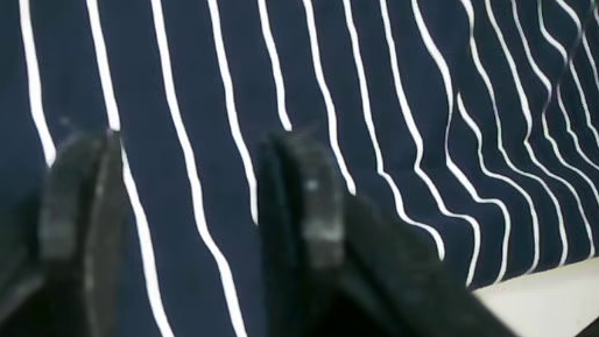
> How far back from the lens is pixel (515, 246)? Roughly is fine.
From the viewpoint of this photo, pixel (515, 246) is 34 centimetres away.
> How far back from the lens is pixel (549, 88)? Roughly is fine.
From the viewpoint of this photo, pixel (549, 88) is 40 centimetres away.
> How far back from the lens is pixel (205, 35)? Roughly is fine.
From the viewpoint of this photo, pixel (205, 35) is 25 centimetres away.
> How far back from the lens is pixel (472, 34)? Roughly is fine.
From the viewpoint of this photo, pixel (472, 34) is 36 centimetres away.
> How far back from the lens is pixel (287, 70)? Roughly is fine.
From the viewpoint of this photo, pixel (287, 70) is 27 centimetres away.
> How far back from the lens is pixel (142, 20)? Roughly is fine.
From the viewpoint of this photo, pixel (142, 20) is 23 centimetres away.
